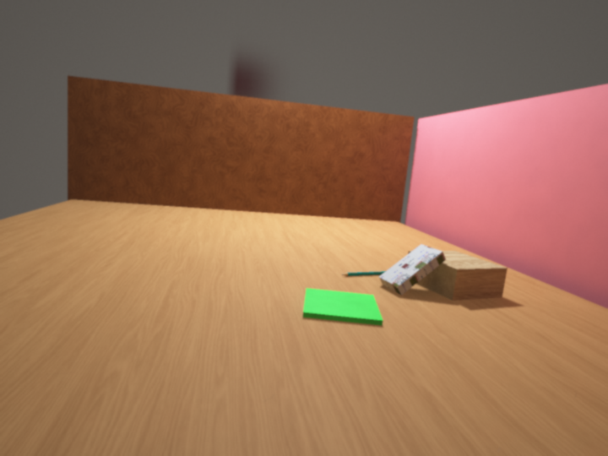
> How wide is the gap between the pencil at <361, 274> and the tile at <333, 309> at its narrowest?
11.0 centimetres
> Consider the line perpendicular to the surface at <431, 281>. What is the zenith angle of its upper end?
90 deg
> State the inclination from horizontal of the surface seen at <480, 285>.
90 deg
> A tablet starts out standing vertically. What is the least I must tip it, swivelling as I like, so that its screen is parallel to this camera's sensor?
9 deg
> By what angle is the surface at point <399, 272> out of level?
35 deg
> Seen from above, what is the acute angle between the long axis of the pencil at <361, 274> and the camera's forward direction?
65 deg
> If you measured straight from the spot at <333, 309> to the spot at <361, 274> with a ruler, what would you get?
21.5 centimetres
